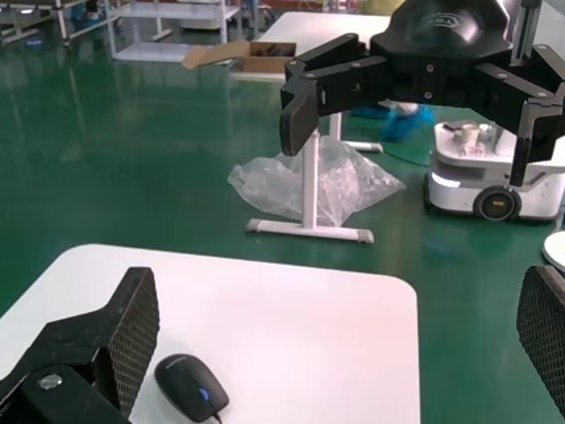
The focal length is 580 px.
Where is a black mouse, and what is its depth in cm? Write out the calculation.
Position in the image: (194, 391)
Endpoints: (167, 357), (211, 414)
Size in pixels = √((211 − 167)² + (414 − 357)²) = 72 px
Actual size ≈ 7.9 cm
Depth = focal length × actual size ÷ size in pixels = 580 × 7.9 ÷ 72 = 63.6 cm
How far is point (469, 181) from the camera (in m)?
2.160
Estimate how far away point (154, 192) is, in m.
2.677
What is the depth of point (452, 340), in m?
1.821
